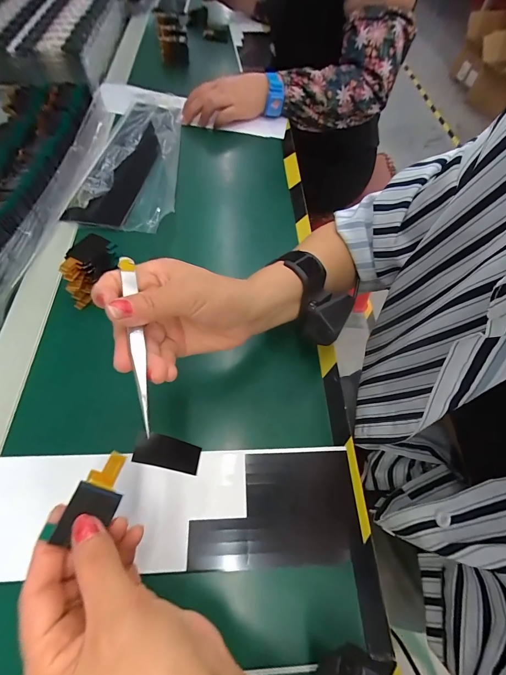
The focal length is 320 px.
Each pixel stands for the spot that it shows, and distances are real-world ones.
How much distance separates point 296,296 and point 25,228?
1.055ft

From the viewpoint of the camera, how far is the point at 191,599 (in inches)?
9.32

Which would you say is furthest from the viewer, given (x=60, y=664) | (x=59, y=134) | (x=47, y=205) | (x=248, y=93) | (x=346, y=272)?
(x=248, y=93)

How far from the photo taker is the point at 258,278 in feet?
0.853

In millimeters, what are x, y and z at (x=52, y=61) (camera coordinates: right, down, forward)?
(-359, -492, 568)

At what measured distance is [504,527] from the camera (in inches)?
8.21

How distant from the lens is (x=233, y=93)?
521 mm

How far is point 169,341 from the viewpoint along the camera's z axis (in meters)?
0.226

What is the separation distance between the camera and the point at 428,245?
25.3cm

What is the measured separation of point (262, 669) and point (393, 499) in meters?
0.201

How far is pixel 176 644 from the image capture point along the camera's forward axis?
145mm

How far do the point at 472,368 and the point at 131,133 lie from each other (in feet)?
1.833

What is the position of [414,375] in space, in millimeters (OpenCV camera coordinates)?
(146, 34, 286)

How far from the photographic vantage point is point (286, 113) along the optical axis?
1.836 ft

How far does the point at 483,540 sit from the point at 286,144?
1.975ft

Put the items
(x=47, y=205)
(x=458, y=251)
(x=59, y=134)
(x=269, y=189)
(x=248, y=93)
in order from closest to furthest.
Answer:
(x=458, y=251) → (x=47, y=205) → (x=59, y=134) → (x=248, y=93) → (x=269, y=189)

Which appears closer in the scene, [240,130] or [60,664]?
[60,664]

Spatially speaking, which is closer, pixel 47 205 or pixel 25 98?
pixel 47 205

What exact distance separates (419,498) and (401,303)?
196 mm

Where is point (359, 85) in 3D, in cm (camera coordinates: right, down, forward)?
(18.5, -43.9, 55.4)

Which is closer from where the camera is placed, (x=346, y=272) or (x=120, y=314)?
(x=120, y=314)

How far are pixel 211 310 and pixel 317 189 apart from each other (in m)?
0.805

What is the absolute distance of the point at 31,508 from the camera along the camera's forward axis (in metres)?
0.250
